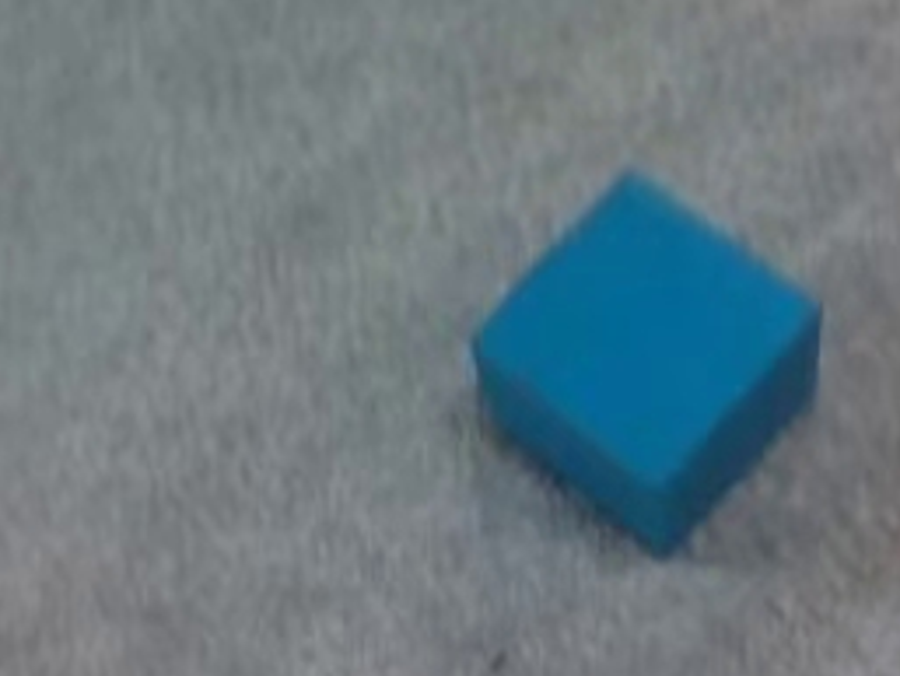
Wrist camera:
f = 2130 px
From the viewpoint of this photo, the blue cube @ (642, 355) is 28.6 centimetres away.
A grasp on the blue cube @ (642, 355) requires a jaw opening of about 4.3 centimetres.
